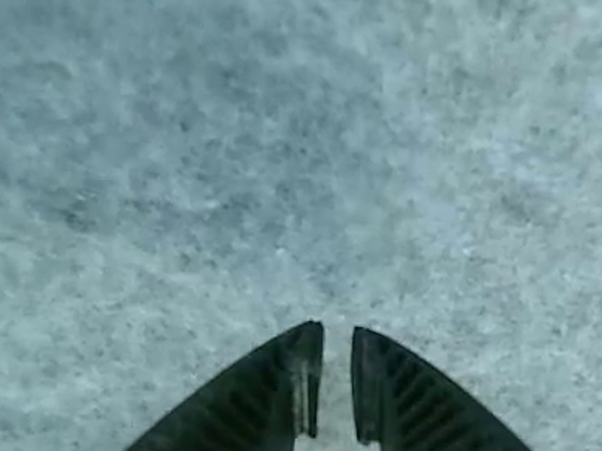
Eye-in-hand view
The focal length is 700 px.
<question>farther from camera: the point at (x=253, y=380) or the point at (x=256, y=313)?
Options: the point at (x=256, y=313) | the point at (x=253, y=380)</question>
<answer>the point at (x=256, y=313)</answer>
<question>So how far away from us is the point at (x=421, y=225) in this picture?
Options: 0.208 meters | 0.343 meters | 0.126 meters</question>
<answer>0.126 meters</answer>
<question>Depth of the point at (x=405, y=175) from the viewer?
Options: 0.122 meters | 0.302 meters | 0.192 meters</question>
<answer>0.122 meters</answer>
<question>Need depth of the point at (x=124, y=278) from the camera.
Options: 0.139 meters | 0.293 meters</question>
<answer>0.139 meters</answer>
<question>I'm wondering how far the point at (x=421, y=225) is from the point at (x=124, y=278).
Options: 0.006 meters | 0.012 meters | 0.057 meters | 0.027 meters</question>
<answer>0.057 meters</answer>
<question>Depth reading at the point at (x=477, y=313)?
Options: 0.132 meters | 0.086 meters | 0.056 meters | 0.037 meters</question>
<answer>0.132 meters</answer>
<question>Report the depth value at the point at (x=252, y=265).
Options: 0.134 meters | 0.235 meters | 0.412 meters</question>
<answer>0.134 meters</answer>
